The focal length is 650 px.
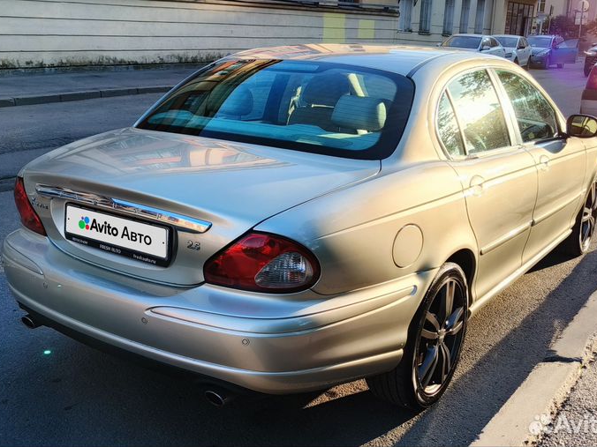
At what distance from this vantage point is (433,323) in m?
2.89

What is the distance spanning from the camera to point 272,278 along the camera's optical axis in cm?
227

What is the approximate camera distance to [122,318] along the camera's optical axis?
2405mm

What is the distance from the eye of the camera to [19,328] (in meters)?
3.51

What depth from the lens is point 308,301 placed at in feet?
7.48

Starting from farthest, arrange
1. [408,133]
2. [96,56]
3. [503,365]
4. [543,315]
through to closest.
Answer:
1. [96,56]
2. [543,315]
3. [503,365]
4. [408,133]

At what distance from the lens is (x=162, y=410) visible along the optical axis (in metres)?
2.82

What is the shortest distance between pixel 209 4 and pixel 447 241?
19.9 m

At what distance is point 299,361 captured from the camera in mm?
2272

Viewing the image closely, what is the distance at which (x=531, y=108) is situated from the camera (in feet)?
13.6

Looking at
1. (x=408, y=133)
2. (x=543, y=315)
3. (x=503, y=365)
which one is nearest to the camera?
(x=408, y=133)

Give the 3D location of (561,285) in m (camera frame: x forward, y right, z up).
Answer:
(4.61, 1.86, -0.44)

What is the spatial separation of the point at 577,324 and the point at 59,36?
16341 millimetres

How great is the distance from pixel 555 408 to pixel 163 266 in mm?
1882

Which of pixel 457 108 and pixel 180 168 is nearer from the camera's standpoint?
pixel 180 168

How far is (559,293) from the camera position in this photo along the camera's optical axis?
14.6 feet

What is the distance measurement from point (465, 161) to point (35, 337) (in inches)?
93.1

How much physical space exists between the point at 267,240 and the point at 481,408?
4.76 feet

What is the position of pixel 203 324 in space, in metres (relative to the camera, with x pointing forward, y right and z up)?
(2.25, -0.33, -0.35)

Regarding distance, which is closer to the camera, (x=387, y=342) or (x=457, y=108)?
(x=387, y=342)

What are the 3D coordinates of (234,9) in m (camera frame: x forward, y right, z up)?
(22.18, -2.17, 7.26)

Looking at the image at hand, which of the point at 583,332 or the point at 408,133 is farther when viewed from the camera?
the point at 583,332

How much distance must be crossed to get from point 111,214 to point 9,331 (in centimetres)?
144
